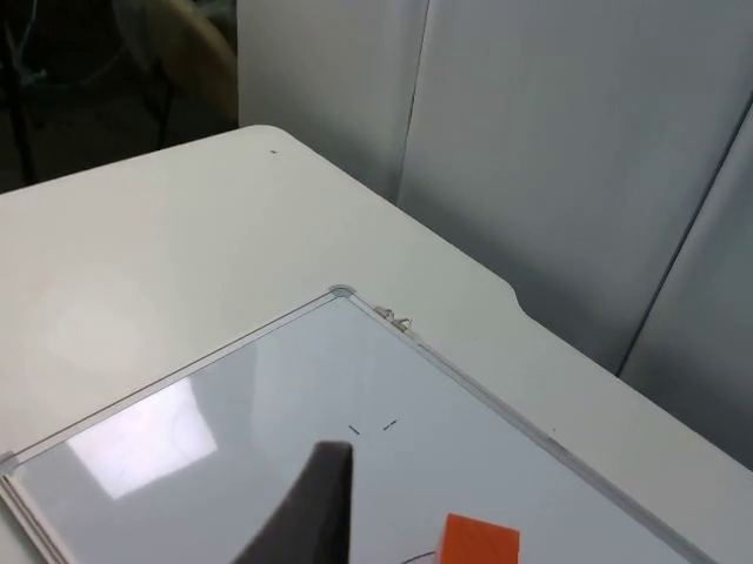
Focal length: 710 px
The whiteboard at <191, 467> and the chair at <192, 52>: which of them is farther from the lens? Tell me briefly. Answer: the chair
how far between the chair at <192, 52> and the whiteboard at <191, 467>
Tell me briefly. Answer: Estimated: 149.0 centimeters.
